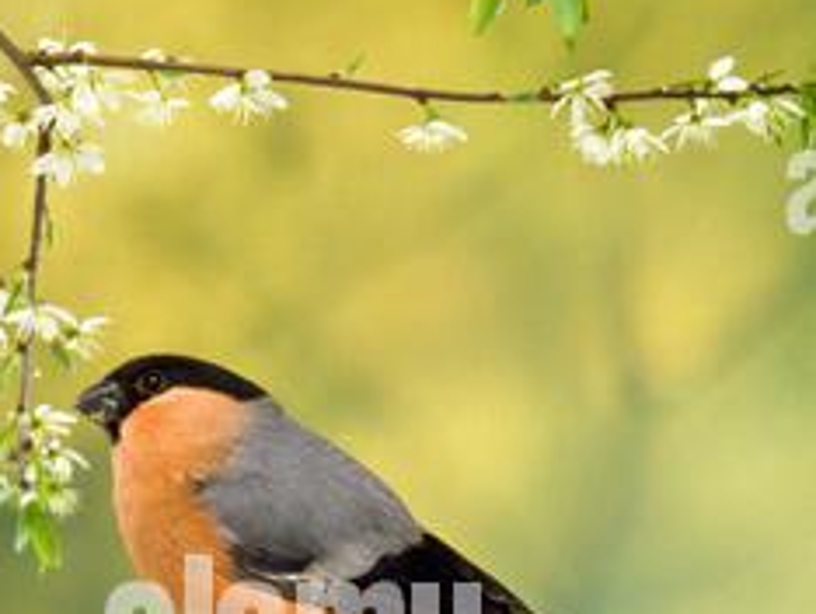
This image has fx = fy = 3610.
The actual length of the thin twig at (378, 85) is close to 5.9 inches.
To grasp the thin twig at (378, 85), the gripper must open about 0.1 inches.
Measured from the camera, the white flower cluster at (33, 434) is 28.2 inches away.
